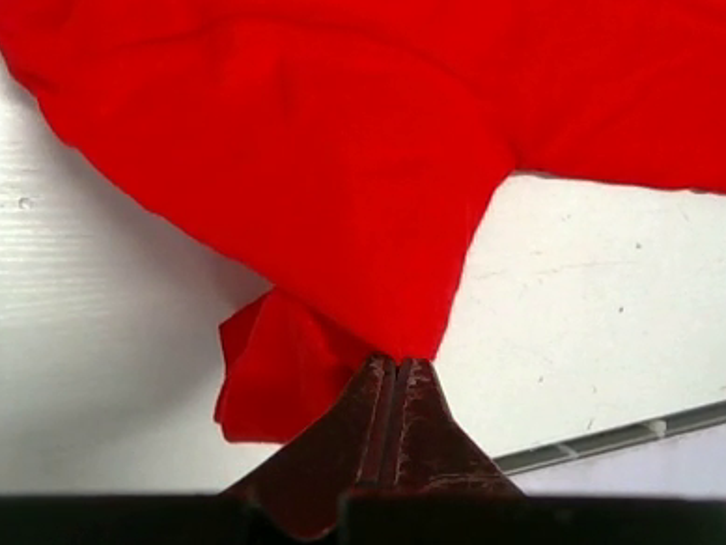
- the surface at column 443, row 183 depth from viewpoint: 29.8 centimeters
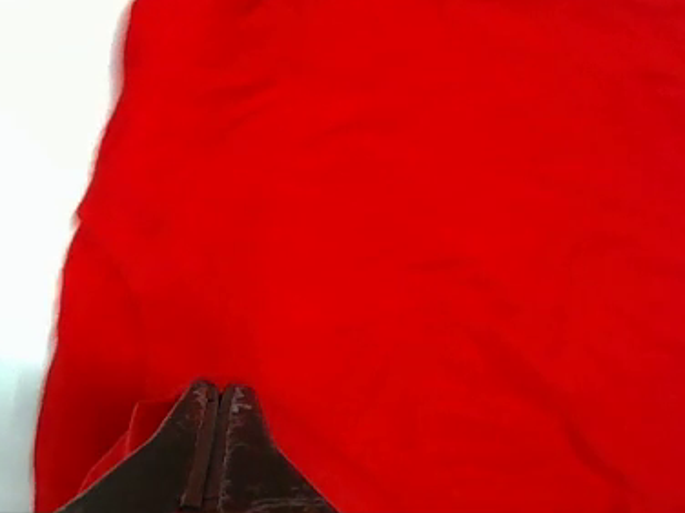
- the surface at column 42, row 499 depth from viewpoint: 24.1 centimeters
